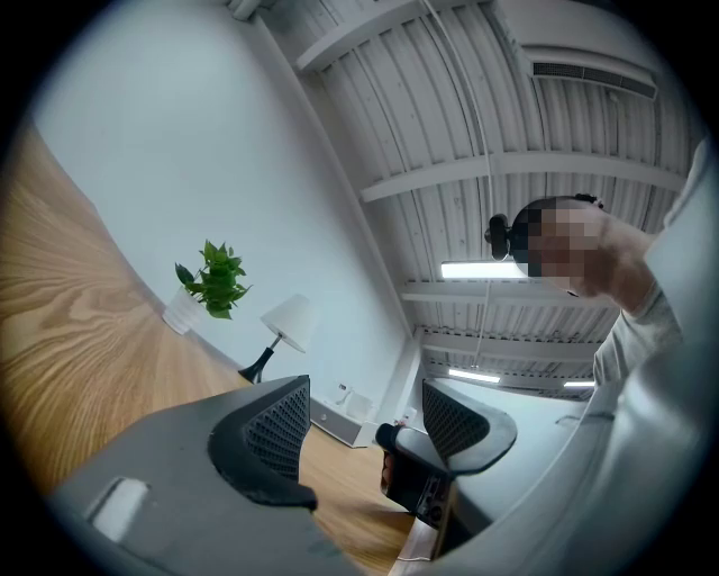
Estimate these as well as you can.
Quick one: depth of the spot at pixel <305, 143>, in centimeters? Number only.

135.1

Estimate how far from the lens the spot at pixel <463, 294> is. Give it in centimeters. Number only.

238.4

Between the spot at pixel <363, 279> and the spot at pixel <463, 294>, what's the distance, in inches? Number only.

61.8

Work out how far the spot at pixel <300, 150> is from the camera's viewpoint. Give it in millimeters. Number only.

1323

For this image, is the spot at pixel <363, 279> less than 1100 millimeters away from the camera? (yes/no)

no

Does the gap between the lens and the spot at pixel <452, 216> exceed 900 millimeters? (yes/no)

yes

